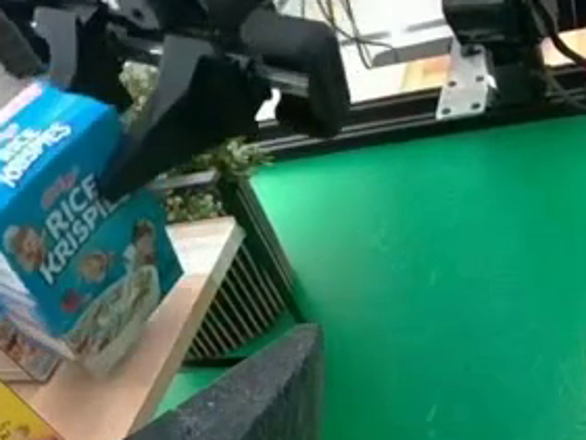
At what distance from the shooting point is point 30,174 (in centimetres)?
27.9

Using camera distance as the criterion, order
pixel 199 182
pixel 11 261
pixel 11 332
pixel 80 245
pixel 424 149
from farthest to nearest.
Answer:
pixel 424 149, pixel 199 182, pixel 11 332, pixel 80 245, pixel 11 261

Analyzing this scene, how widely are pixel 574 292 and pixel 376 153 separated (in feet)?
0.949

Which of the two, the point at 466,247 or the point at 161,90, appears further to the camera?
the point at 466,247

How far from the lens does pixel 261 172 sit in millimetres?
755

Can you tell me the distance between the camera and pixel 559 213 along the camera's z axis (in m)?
0.527

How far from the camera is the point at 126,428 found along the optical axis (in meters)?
0.328

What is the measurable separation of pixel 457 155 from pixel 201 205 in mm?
293

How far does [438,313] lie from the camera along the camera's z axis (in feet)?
1.637

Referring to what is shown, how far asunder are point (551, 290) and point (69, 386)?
0.321 metres

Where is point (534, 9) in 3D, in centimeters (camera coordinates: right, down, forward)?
(21.4, -18.7, 57.6)

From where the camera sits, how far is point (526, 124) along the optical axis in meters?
0.636

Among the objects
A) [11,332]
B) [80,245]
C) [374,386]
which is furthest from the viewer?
[374,386]

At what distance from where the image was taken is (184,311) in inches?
14.88

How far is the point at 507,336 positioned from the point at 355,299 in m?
0.135

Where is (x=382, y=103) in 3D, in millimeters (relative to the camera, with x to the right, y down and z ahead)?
(101, -130, 748)

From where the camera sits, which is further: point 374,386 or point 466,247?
point 466,247

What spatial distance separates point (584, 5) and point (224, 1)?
1.015 meters

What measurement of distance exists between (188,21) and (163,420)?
0.928ft

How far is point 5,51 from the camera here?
13.776 feet

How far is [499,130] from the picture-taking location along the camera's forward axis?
0.644 metres

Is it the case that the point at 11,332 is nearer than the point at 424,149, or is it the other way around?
the point at 11,332

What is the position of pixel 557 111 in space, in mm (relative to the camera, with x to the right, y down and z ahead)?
(255, -105, 624)
